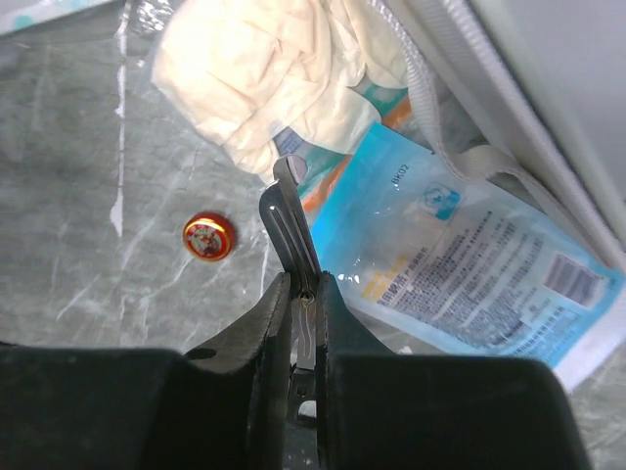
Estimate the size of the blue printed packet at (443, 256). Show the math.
True size: about 14.5 cm
Endpoints: (329, 196), (584, 332)
Size in the image = sqrt((584 - 329)^2 + (332 - 196)^2) = 289 px
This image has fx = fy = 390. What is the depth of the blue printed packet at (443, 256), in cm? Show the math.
Distance = focal length * true size / size in the image = 390 * 14.5 / 289 = 19.6 cm
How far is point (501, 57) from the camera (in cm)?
8.1
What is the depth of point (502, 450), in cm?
2.8
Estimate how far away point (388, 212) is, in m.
0.18
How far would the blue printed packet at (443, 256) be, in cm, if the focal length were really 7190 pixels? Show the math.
Distance = focal length * true size / size in the image = 7190 * 14.5 / 289 = 360.7 cm
